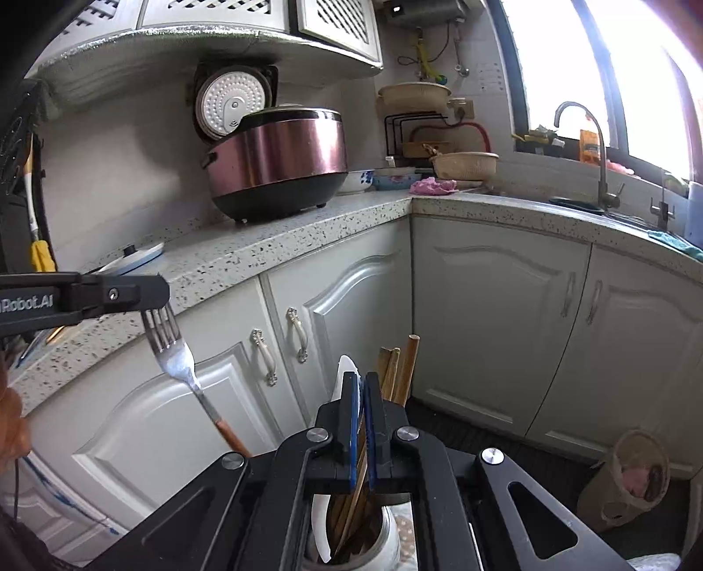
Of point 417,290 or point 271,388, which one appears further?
point 417,290

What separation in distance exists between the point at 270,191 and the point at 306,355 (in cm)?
30.1

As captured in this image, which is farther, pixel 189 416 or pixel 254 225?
pixel 254 225

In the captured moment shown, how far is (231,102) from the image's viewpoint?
0.495 meters

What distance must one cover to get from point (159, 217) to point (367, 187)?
63.8 centimetres

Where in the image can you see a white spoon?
(346,363)

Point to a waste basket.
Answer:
(628, 479)

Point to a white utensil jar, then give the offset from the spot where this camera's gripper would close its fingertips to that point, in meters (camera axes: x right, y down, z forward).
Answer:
[387,540], offset (0.023, 0.130, 0.014)

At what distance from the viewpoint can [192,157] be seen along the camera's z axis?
572mm

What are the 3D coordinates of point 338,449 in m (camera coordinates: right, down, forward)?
(-0.004, 0.040, 0.073)

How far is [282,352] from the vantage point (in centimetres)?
43.8

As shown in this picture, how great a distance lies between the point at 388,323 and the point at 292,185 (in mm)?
413

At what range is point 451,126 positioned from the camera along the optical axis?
903 millimetres

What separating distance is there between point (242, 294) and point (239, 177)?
0.245 metres

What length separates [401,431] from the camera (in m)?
0.077

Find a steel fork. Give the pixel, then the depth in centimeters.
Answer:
(174,352), 13.2 centimeters

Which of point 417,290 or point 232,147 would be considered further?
point 417,290

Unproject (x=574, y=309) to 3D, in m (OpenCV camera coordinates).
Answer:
(0.511, -0.005, 0.473)

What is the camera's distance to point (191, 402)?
1.040 feet

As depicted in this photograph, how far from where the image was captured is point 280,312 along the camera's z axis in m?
0.414

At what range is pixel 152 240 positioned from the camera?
559mm
